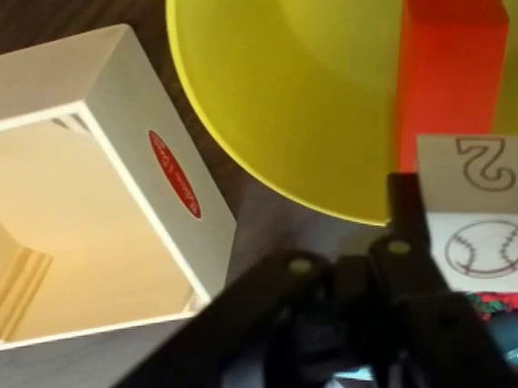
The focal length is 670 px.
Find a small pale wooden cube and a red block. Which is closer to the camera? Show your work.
Small pale wooden cube: at (484, 200), depth ≈ 15.1 cm
Red block: at (452, 48), depth ≈ 19.6 cm
Depths: 15.1 < 19.6
Answer: small pale wooden cube
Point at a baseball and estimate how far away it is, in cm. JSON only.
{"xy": [489, 246], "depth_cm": 15.3}
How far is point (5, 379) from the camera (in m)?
0.474
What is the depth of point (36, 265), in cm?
38.2
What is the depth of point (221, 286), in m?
0.337
